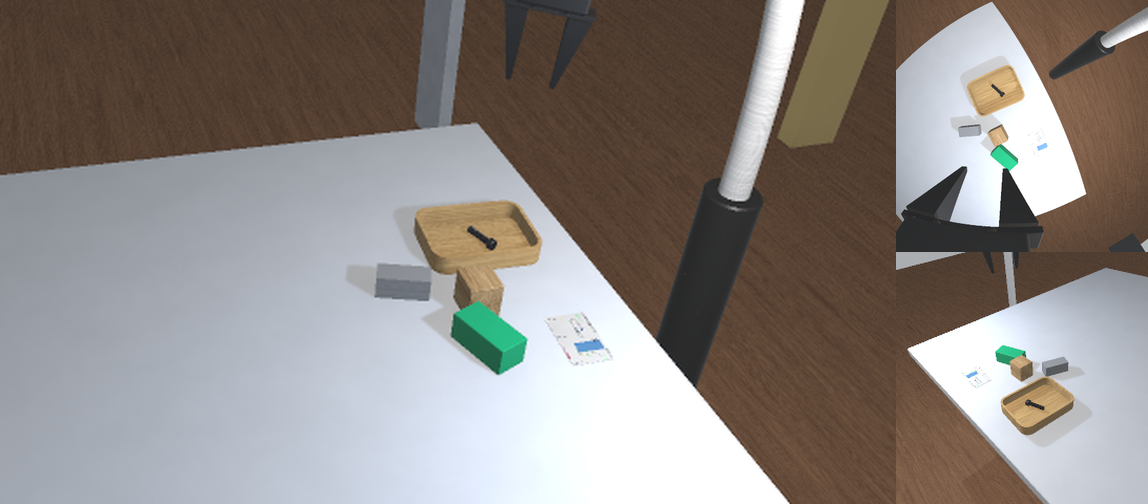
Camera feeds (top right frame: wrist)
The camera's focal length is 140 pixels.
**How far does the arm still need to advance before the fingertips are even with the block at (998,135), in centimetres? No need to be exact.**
25

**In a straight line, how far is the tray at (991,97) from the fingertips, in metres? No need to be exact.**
0.31

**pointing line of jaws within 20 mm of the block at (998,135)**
No.

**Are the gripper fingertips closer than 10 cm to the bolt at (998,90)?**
No.

